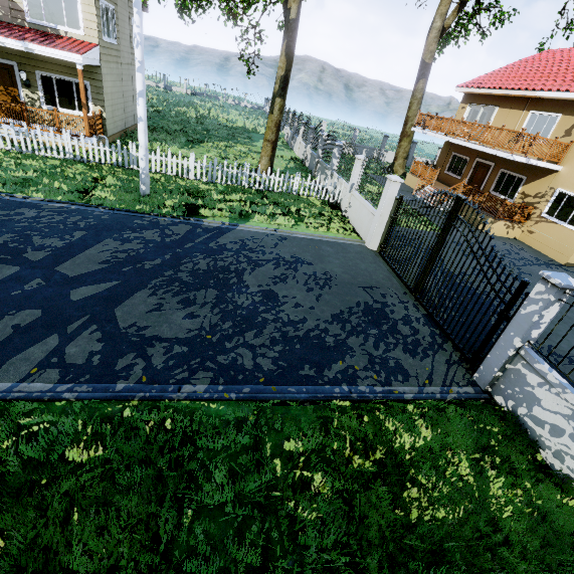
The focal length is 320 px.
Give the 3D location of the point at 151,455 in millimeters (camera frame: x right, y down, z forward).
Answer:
(-1623, 2030, 3910)

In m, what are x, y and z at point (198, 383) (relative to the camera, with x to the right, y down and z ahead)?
(-1.38, 1.52, 5.11)

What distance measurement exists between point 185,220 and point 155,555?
8909 millimetres

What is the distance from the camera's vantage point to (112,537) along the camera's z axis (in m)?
3.21

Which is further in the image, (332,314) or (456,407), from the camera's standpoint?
(332,314)

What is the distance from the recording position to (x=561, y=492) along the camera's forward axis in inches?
181

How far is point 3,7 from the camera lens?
12.8m

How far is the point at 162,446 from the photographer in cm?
414

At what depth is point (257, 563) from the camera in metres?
3.20

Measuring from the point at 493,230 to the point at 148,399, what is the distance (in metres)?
17.9

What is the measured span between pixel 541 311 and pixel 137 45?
452 inches

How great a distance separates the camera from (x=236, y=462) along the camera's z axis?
4140 mm

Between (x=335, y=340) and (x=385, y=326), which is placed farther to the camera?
(x=385, y=326)

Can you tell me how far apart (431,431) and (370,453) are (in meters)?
1.19

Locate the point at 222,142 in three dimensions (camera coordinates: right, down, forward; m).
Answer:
(-4.37, -9.95, 22.40)

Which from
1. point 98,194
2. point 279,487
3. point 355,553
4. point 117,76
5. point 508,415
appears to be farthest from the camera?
point 117,76

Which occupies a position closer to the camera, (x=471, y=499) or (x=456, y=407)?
(x=471, y=499)

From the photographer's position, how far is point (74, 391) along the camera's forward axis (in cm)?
462

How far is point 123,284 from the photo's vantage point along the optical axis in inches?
271

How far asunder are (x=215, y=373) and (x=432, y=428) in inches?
142

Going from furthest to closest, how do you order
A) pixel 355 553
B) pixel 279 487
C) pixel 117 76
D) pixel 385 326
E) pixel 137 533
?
pixel 117 76, pixel 385 326, pixel 279 487, pixel 355 553, pixel 137 533

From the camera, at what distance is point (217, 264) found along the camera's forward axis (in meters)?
8.36

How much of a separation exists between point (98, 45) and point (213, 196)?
26.9ft
